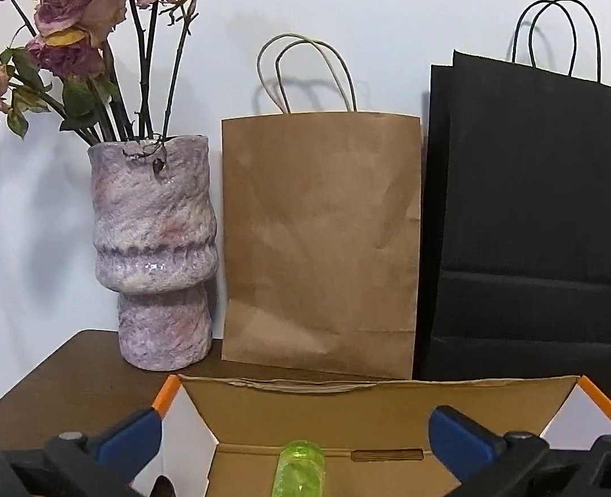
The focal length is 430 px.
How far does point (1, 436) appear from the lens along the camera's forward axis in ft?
0.947

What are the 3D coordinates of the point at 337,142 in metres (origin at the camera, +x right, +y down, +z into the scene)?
(0.031, -0.105, 0.412)

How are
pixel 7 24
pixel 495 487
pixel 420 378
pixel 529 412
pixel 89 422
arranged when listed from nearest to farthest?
pixel 495 487 → pixel 529 412 → pixel 89 422 → pixel 420 378 → pixel 7 24

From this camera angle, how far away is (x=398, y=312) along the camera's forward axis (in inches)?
16.59

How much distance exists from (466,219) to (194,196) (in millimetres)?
256

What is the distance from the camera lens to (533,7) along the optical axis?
39.9cm

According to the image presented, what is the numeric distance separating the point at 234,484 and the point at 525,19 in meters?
0.565

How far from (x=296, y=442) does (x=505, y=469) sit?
23.2cm

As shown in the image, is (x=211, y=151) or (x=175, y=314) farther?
(x=211, y=151)

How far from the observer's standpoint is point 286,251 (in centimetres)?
43.5

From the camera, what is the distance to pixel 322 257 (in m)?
0.425

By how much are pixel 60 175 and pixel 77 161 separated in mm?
37

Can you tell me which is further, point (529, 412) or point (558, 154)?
point (558, 154)

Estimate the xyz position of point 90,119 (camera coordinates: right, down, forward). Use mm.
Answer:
(-209, -133, 369)

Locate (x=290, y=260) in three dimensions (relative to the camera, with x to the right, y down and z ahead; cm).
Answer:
(-1.5, 1.2, 43.4)

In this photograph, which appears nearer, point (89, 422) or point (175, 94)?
point (89, 422)

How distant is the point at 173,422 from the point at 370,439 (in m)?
0.152

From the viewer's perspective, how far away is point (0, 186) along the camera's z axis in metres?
0.520

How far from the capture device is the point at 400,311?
0.421m

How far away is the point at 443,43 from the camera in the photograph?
0.426m

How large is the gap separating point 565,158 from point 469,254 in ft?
0.444

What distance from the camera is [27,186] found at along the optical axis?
51.6 cm

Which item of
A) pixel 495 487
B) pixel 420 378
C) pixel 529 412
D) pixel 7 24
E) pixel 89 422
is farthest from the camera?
pixel 7 24
